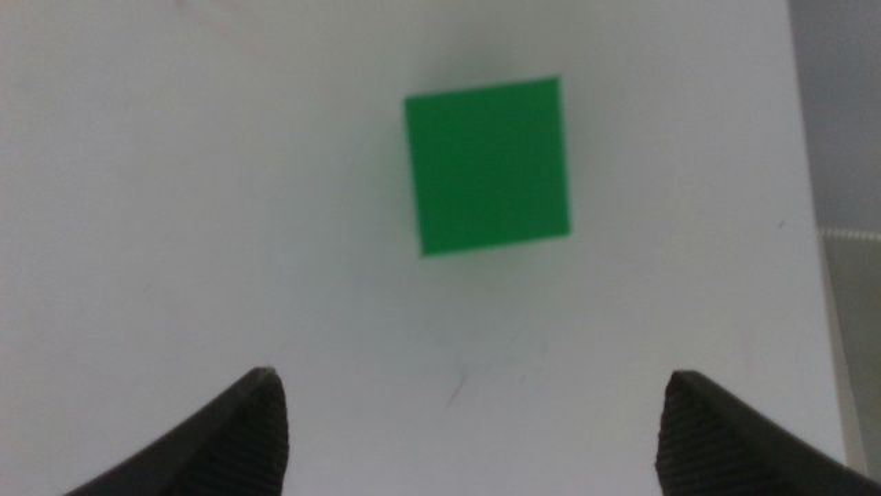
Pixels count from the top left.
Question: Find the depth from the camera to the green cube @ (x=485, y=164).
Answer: 19.7 cm

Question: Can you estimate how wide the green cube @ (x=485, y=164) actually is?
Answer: 5.3 cm

